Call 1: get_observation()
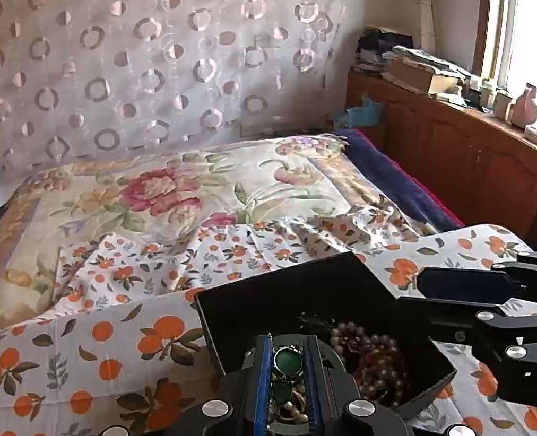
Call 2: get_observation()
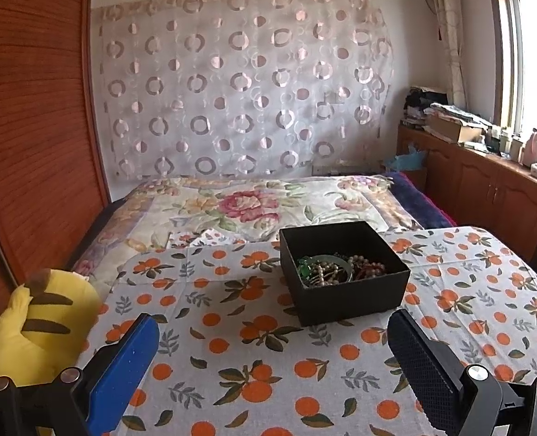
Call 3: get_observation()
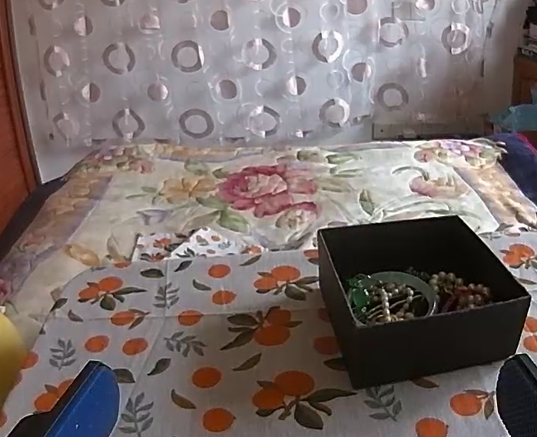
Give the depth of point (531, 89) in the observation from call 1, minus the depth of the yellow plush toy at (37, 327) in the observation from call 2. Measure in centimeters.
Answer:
71.4 centimeters
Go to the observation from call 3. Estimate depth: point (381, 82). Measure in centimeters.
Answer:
212.9 centimeters
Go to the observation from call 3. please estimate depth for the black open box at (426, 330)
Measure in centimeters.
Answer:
27.9 centimeters
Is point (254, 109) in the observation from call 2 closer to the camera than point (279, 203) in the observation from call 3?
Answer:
no
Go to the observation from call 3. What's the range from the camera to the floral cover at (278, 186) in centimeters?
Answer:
126.2 centimeters
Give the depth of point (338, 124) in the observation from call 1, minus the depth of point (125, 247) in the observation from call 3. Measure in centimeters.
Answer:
84.5 centimeters
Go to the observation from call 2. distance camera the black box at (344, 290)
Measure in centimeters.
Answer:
27.8 centimeters
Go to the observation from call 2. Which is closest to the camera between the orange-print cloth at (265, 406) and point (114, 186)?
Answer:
the orange-print cloth at (265, 406)
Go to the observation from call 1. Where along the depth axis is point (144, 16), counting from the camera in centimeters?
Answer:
148.4 centimeters
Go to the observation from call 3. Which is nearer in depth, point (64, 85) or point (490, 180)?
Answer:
point (490, 180)
